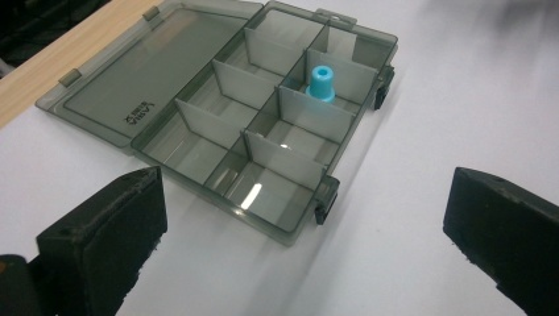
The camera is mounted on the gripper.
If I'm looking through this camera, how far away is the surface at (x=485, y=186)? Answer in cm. 7.7cm
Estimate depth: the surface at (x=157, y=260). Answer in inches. 7.9in
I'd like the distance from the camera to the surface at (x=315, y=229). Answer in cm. 20.9cm
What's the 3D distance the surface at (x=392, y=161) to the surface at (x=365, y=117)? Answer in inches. 1.9in
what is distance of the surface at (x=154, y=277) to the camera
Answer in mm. 196mm
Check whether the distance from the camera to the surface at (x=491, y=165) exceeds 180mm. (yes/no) yes
